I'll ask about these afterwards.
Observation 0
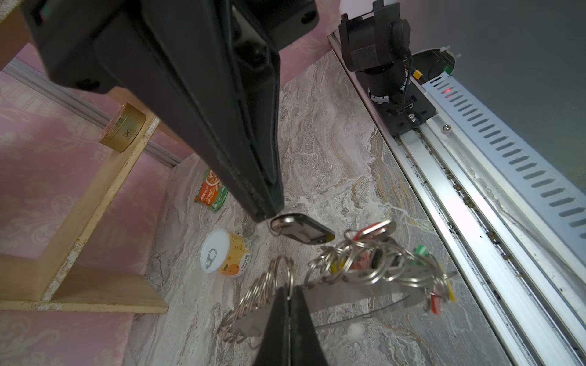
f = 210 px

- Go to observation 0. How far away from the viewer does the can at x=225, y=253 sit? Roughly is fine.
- The camera is separated from the can at x=225, y=253 by 36 centimeters.
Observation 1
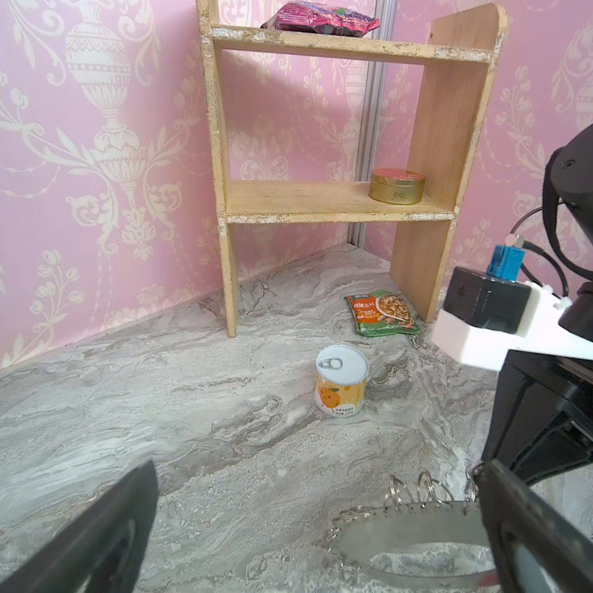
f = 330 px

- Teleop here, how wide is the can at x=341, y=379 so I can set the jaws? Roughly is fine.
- A gripper closing on the can at x=341, y=379 needs an opening of about 7 centimeters.
